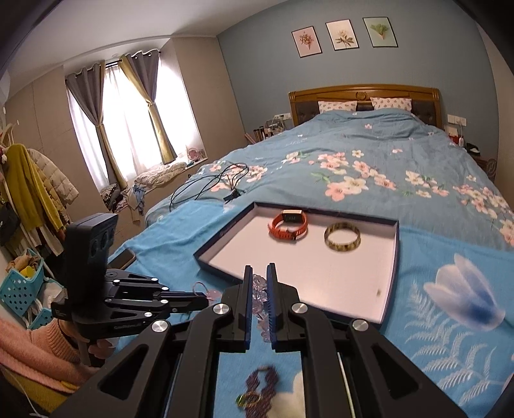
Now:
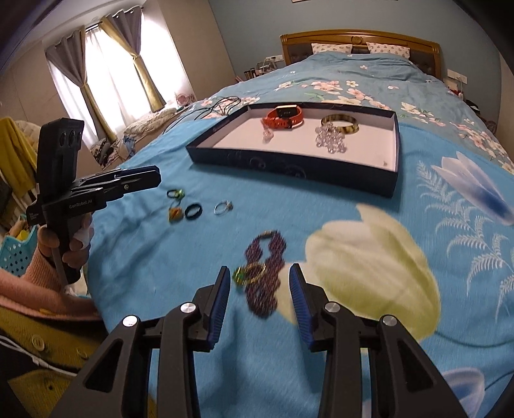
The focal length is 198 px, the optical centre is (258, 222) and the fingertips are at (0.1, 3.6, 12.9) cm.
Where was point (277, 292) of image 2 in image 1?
[268, 412]
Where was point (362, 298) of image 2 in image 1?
out of view
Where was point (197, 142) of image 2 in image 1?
[204, 249]
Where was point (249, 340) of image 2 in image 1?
out of view
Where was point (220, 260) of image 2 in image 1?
[226, 383]
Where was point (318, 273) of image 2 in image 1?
[300, 402]
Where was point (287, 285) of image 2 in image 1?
[276, 407]
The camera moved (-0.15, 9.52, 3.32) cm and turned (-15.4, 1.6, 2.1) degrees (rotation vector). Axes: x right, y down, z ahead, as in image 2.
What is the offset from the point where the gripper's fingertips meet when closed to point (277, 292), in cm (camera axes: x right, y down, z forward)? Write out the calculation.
Same point in image 1: (268, 412)
Lens distortion: too large to triangulate
Estimated depth ≈ 13.6 cm
Right of the camera ≈ 1.4 cm
Down from the camera ≈ 5.0 cm
From the fingertips = (right, down, depth) − fingertips = (1.4, 5.0, 13.6) − (0.1, 3.6, 12.9) = (1.3, 1.4, 0.7) cm
Between the fingers? maybe
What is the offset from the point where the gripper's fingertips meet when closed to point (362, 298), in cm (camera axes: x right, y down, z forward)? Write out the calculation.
Same point in image 1: out of view, so can't triangulate
Estimated depth ≈ 11.5 cm
Right of the camera ≈ 7.2 cm
Down from the camera ≈ 5.2 cm
From the fingertips = (right, down, depth) − fingertips = (7.2, 5.2, 11.5) − (0.1, 3.6, 12.9) = (7.1, 1.6, -1.4) cm
Between the fingers? no
